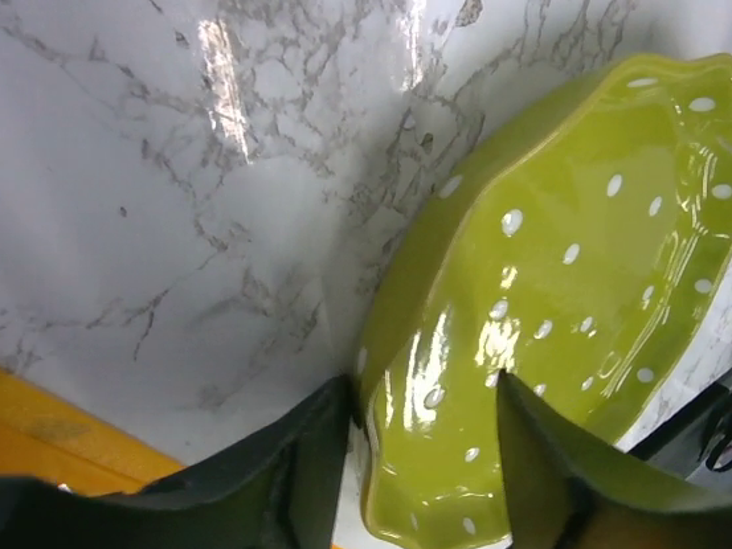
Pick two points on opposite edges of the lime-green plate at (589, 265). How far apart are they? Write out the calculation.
Actual span ≈ 16.6 cm
Edge pixels: (381, 537), (701, 58)
Apparent span = √((701 - 381)² + (537 - 58)²) = 576 px
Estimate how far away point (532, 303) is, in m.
0.176
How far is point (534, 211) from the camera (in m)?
0.151
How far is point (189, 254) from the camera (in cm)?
10.5
